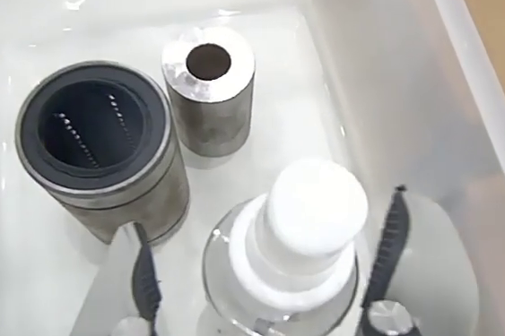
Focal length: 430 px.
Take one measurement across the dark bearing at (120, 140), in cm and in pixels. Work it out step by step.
Real size: about 5.0 cm
Endpoints: (62, 205), (163, 93)
Size in the image = sqrt((163 - 62)^2 + (205 - 93)^2) = 151 px
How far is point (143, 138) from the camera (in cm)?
14.3
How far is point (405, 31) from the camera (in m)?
0.156
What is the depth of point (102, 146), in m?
0.171
